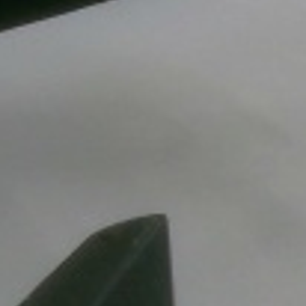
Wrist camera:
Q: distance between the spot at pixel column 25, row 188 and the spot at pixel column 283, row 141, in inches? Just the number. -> 5.5
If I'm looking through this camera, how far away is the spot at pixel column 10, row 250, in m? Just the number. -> 0.328
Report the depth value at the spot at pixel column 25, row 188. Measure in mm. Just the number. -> 373
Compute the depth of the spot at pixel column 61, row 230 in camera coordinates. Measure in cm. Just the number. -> 33.4
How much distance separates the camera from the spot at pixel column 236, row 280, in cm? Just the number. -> 27.2
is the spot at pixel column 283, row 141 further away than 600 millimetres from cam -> No.
